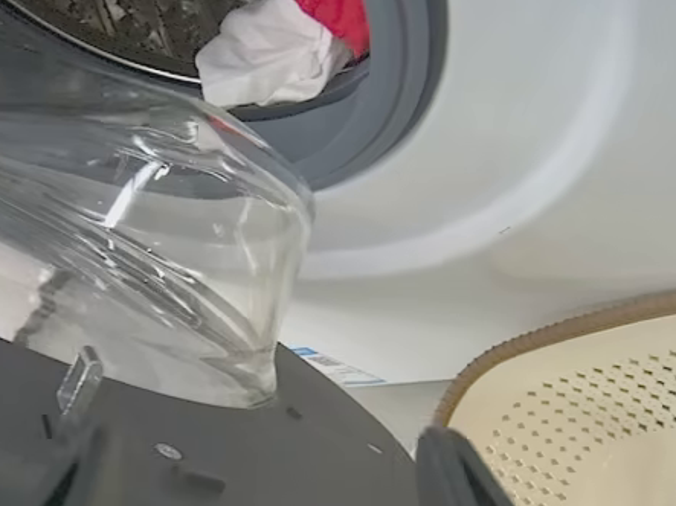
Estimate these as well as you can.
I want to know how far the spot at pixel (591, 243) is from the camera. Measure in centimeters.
42.4 centimeters
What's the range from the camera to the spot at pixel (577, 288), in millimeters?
475 millimeters
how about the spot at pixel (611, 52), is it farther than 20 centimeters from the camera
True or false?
true
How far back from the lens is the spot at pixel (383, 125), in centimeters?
40.0 centimeters
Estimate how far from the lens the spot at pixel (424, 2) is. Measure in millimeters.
324 millimeters
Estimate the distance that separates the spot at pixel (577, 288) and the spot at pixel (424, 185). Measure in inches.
4.7 inches
